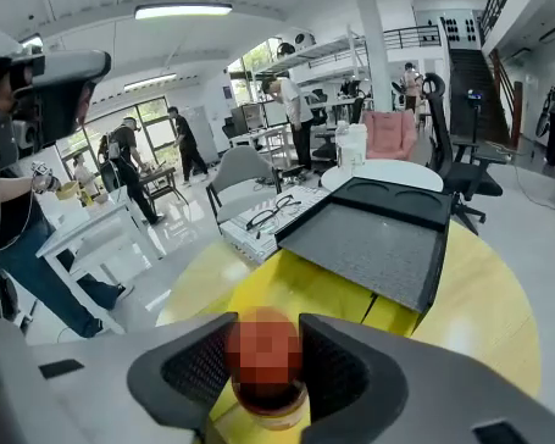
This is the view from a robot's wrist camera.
- Distance of the spot at pixel (x=277, y=66) from the lens? I need it in metres.
- 2.74 meters
- Distance of the spot at pixel (x=299, y=121) from the lens? I need it in metres.
- 2.41 meters
- Distance of the spot at pixel (x=345, y=220) from the lens? I need it in metres.
- 0.29 meters
